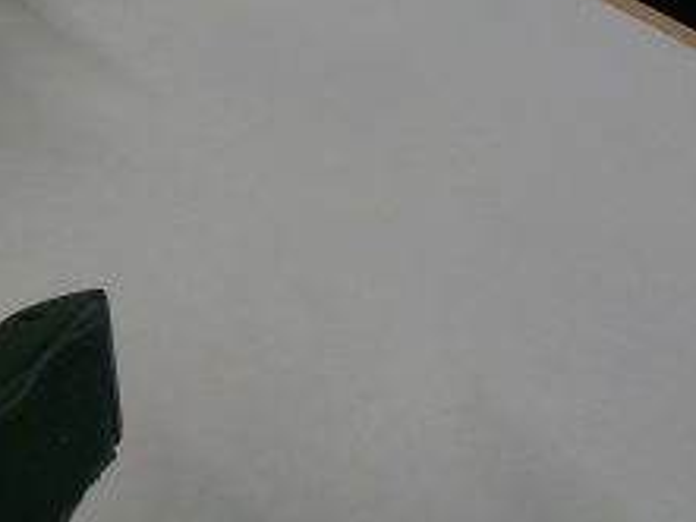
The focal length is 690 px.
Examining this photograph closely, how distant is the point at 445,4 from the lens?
37.2 cm

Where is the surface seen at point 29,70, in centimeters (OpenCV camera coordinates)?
(-11.4, -6.8, 24.7)

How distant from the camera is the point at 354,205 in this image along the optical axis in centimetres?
22.7

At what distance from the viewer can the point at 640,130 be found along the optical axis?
0.310 metres

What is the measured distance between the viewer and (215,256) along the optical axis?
19.7 centimetres

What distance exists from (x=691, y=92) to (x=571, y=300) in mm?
202

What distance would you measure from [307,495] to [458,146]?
161 millimetres

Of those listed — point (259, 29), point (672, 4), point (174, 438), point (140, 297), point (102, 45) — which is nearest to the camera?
point (174, 438)

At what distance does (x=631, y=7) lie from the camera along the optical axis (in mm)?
491

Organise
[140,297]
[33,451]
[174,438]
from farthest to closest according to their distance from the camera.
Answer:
1. [140,297]
2. [174,438]
3. [33,451]

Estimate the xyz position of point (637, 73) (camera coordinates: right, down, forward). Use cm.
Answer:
(15.2, -9.8, 35.6)

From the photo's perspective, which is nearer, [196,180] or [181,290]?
[181,290]

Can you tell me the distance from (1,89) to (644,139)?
0.260 metres

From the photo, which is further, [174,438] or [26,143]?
[26,143]

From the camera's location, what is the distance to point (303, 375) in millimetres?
173

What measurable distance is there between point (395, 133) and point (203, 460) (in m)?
0.157

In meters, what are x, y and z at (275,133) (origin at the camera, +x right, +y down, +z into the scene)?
(-0.026, -0.046, 0.249)

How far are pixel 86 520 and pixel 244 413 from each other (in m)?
0.041

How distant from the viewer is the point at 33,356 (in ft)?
0.246

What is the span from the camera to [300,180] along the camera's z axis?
231 mm

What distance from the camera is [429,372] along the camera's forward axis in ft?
0.597

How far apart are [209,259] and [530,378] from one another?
0.096m

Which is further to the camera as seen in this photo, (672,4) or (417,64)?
(672,4)
